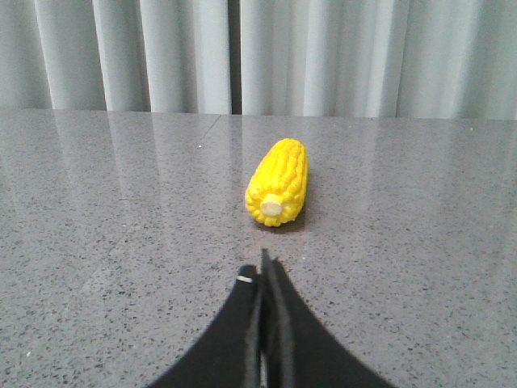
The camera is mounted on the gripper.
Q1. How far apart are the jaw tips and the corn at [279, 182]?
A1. about 0.213 metres

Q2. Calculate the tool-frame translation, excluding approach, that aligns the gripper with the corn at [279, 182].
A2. 0.014 metres to the right / 0.042 metres down

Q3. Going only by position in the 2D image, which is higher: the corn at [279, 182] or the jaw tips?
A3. the corn at [279, 182]

